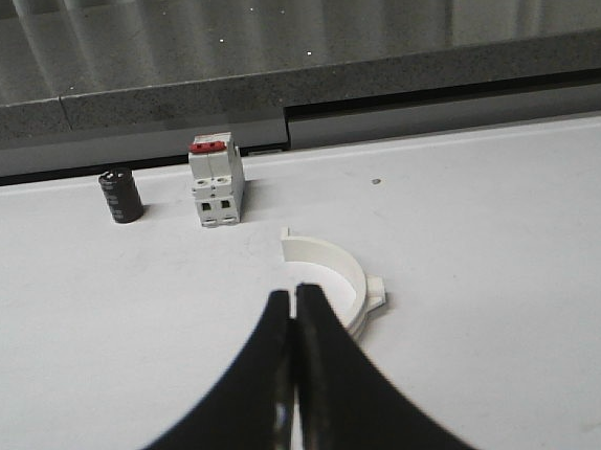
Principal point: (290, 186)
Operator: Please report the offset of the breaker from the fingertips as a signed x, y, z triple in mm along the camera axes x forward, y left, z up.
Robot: (339, 69, 51)
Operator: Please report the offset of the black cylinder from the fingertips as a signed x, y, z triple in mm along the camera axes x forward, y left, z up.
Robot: (361, 164, 36)
